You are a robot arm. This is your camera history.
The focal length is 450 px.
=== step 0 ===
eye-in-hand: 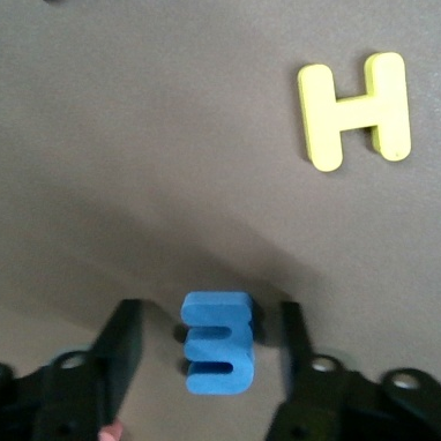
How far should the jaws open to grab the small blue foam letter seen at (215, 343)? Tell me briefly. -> Around 2.4 cm across.
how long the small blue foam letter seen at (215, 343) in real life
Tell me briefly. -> around 3.7 cm
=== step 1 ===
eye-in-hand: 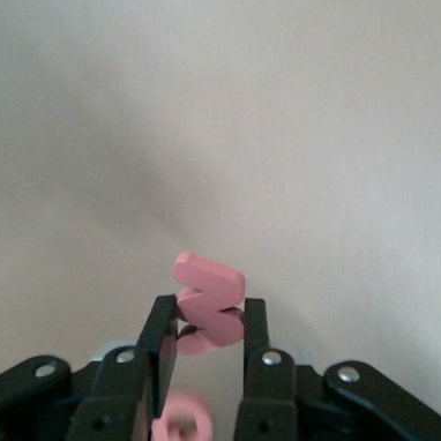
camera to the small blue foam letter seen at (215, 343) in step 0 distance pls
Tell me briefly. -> 15.0 cm from the camera.
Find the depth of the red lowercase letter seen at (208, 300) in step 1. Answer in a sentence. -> It's roughly 14.5 cm from the lens.
